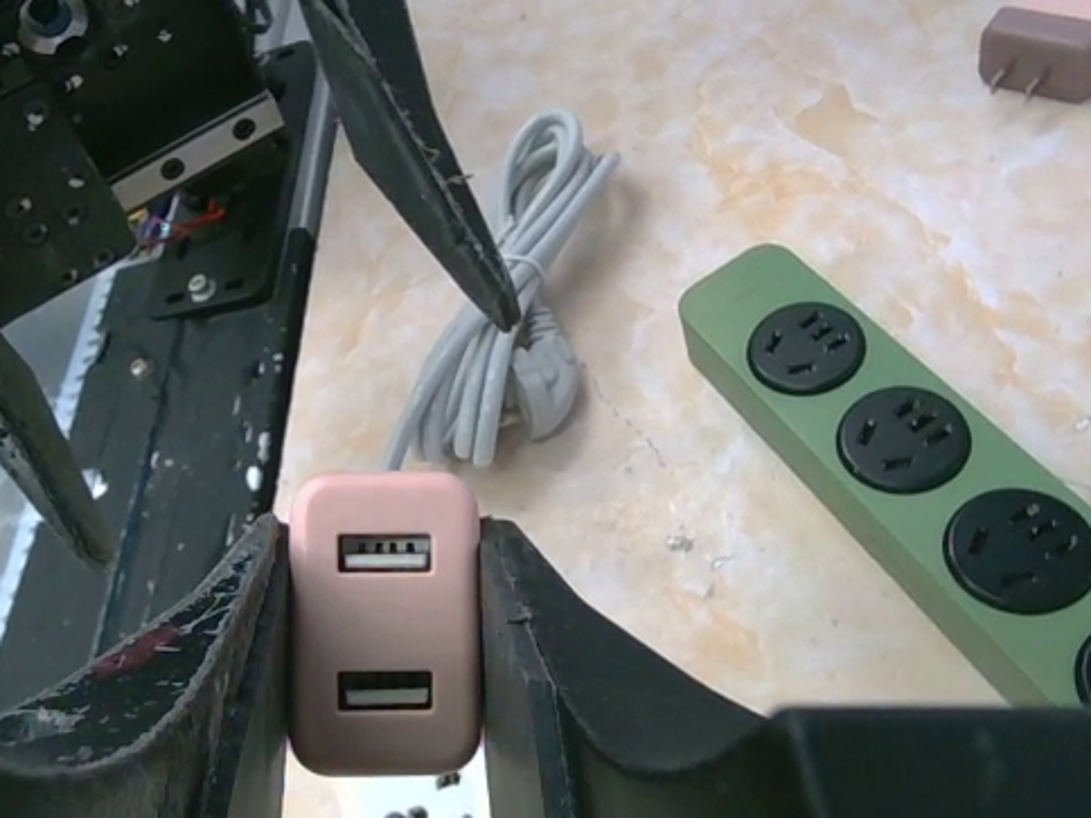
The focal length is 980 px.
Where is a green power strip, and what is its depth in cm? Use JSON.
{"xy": [1058, 605], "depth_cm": 25.0}
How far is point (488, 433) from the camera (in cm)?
34.8
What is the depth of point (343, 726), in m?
0.125
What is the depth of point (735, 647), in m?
0.305
